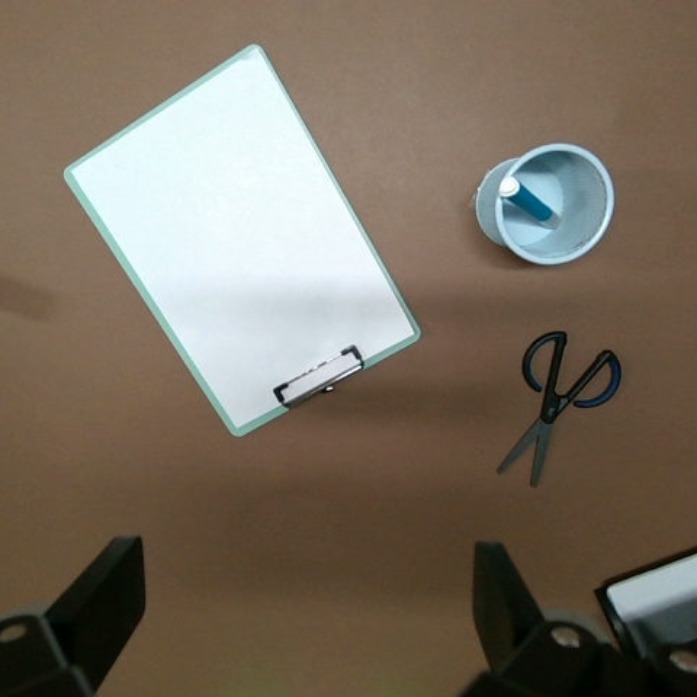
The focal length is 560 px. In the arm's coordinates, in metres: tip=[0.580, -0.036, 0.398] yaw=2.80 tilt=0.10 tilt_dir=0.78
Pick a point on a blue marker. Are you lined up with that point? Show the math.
Blue marker: pixel (510, 189)
Where the gripper would land: (353, 327)
Gap right in the picture ≈ 0.119 m
Gap up in the picture ≈ 0.121 m
Picture right, in the arm's axes = (cos(yaw), sin(yaw)) = (cos(2.80), sin(2.80)) = (-0.942, 0.335)
Picture up, in the arm's axes = (-sin(yaw), cos(yaw)) = (-0.335, -0.942)
Move = gap right * picture right + gap up * picture up = 0.119 * (-0.942, 0.335) + 0.121 * (-0.335, -0.942) = (-0.153, -0.074) m
New position = tip + move = (0.580, -0.036) + (-0.153, -0.074) = (0.427, -0.110) m
Distance to move = sqrt((-0.153)^2 + (-0.074)^2) = 0.170 m
Lined up (within 0.02 m)? 0.170 >= 0.02, so no
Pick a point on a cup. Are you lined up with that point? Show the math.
Cup: pixel (552, 217)
Where the gripper would land: (353, 327)
Gap right in the picture ≈ 0.184 m
Gap up in the picture ≈ 0.104 m
Picture right, in the arm's axes = (cos(yaw), sin(yaw)) = (cos(2.80), sin(2.80)) = (-0.942, 0.335)
Picture up, in the arm's axes = (-sin(yaw), cos(yaw)) = (-0.335, -0.942)
Move = gap right * picture right + gap up * picture up = 0.184 * (-0.942, 0.335) + 0.104 * (-0.335, -0.942) = (-0.208, -0.036) m
New position = tip + move = (0.580, -0.036) + (-0.208, -0.036) = (0.372, -0.072) m
Distance to move = sqrt((-0.208)^2 + (-0.036)^2) = 0.211 m
Lined up (within 0.02 m)? 0.211 >= 0.02, so no
